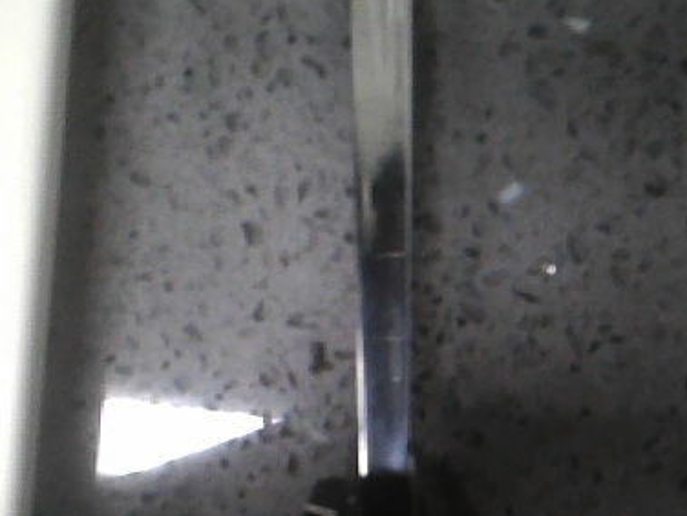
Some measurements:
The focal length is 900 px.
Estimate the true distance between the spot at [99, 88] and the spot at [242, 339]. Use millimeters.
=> roughly 40 millimeters
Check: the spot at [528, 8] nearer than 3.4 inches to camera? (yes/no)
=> no
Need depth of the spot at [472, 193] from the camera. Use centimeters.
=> roughly 12.5 centimeters
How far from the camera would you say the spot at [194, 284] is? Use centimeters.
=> roughly 12.7 centimeters
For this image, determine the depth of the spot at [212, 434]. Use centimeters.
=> roughly 12.7 centimeters
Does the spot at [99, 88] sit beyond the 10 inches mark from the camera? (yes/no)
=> no
